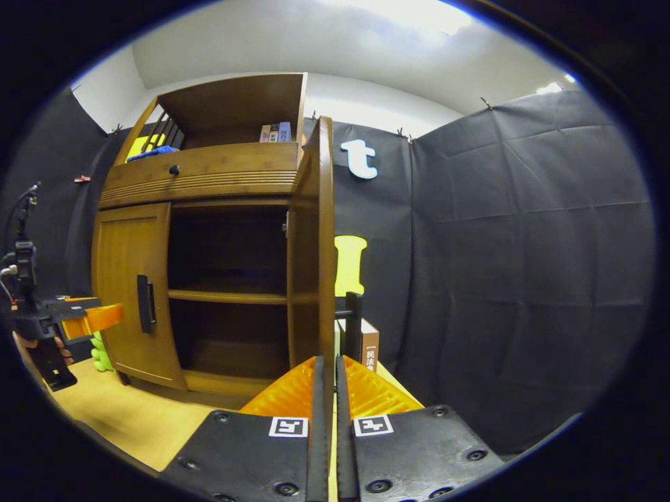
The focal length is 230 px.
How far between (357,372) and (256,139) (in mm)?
1037

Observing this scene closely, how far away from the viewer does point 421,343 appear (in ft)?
3.22

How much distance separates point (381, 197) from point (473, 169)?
19.83 inches

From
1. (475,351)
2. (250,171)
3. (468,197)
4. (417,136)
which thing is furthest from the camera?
(417,136)

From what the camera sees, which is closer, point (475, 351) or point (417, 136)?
point (475, 351)

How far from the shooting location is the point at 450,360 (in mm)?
800

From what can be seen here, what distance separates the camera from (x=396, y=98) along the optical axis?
5.118 ft

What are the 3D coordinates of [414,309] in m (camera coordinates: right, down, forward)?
(0.408, 0.335, 1.062)

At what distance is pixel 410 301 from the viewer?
1101 mm

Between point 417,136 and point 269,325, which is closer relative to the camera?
point 269,325

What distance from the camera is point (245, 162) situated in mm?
424

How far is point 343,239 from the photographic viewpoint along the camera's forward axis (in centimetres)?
105.7

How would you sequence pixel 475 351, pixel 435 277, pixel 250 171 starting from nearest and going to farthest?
pixel 250 171, pixel 475 351, pixel 435 277

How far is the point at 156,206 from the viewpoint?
0.37 m

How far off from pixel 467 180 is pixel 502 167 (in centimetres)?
19.3

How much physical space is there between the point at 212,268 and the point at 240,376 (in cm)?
41.6

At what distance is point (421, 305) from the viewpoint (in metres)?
1.02

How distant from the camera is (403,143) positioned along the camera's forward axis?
118.5 centimetres

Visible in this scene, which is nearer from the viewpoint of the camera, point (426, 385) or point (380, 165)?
point (426, 385)

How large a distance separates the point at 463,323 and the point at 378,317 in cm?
43.4

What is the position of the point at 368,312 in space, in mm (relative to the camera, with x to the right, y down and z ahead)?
(171, 343, 1069)

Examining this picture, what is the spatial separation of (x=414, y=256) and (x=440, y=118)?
1717 millimetres

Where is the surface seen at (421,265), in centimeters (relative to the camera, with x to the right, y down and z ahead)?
(43.1, 7.9, 106.0)
